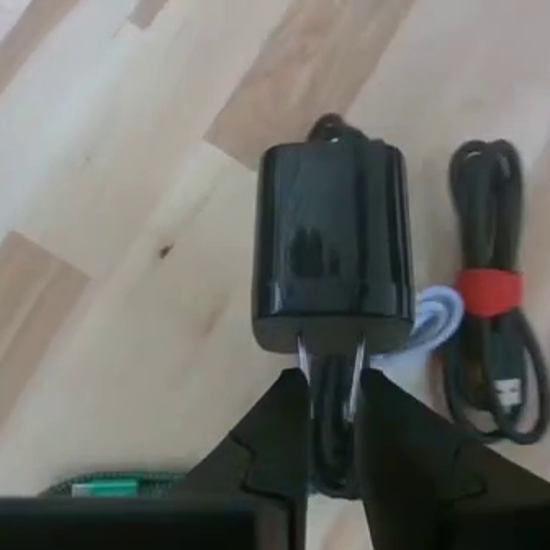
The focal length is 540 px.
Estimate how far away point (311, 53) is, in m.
0.236
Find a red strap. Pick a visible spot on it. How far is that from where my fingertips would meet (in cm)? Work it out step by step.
Where the fingertips would meet: at (332, 390), depth ≈ 10.9 cm
Red strap: at (486, 285), depth ≈ 21.7 cm
Ahead = object depth - fingertip depth = 21.7 - 10.9 = 10.8 cm
Right of the fingertips ≈ 7.4 cm
Down from the fingertips ≈ -2.4 cm
Straight-line distance = √(ahead² + right² + down²) = √(10.8² + 7.4² + (-2.4)²) = 13.3 cm
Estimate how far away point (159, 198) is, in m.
0.222
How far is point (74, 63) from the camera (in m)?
0.218
